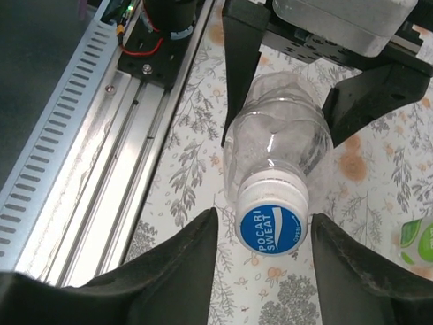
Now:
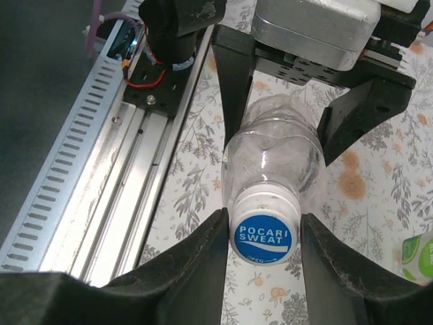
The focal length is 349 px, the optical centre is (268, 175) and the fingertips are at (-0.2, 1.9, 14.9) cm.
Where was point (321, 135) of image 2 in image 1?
[327, 118]
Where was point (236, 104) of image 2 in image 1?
[242, 81]
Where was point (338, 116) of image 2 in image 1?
[347, 99]
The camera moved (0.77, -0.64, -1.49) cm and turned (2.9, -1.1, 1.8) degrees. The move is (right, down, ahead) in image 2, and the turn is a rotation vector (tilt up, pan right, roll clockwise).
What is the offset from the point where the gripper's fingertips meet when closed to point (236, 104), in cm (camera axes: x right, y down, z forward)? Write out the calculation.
Same point in image 1: (242, 81)
Lens distortion: too large to triangulate
Depth ~ 21.6 cm
Right of the camera = (x - centre x) * depth / focal length = (236 - 268) * 21.6 / 349 = -2.0 cm
Down from the camera = (y - centre y) * depth / focal length = (104 - 175) * 21.6 / 349 = -4.4 cm
Offset = (right, down, depth) - fingertips = (-2.0, -4.4, 21.6) - (-0.2, 1.9, 14.9) = (-1.8, -6.3, 6.7) cm
Between the fingers? no
